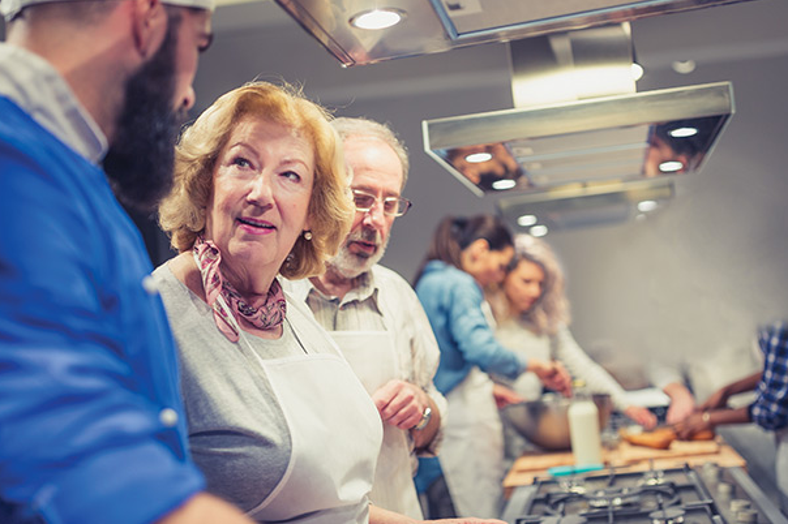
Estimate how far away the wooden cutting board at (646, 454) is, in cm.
273.4
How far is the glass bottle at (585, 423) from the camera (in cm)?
249.8
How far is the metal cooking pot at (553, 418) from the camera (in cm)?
281.6
